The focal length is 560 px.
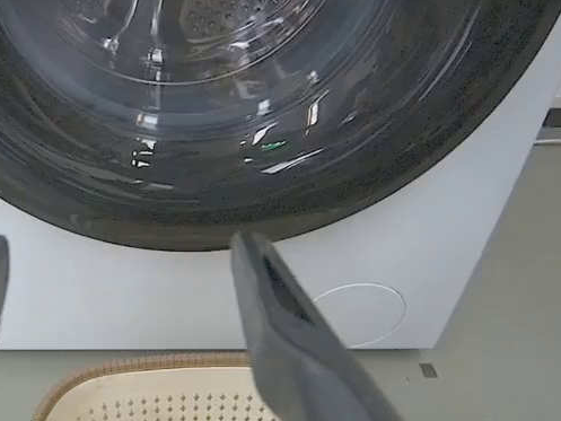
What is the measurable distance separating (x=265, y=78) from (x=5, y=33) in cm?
21.4

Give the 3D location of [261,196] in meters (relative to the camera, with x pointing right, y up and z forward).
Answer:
(-0.017, 0.010, 0.460)

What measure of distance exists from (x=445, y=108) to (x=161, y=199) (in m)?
0.221

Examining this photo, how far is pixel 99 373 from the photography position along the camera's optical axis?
465 mm

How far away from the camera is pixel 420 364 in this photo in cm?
72.5

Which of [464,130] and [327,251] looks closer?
[464,130]

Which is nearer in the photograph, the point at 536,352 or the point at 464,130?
the point at 464,130

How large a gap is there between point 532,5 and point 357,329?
0.380 metres

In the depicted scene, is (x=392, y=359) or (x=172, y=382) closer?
(x=172, y=382)

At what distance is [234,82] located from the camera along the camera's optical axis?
47.3 cm

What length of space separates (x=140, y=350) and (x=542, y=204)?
704 millimetres

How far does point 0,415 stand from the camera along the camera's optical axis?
1.855 feet

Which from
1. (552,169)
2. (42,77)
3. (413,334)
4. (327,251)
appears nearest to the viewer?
(42,77)

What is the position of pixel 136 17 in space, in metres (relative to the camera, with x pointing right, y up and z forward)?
(-0.116, 0.158, 0.437)

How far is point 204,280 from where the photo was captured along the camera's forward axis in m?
0.574

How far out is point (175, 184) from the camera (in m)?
0.447

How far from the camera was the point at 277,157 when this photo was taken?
0.452 metres

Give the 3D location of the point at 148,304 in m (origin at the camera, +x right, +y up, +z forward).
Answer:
(-0.142, -0.103, 0.584)

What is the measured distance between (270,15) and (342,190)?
0.151 meters

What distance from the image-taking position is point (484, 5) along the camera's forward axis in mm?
401

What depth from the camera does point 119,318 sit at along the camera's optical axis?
591 mm

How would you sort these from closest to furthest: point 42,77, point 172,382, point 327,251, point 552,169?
point 42,77 → point 172,382 → point 327,251 → point 552,169

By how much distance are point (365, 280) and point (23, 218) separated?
35.4cm
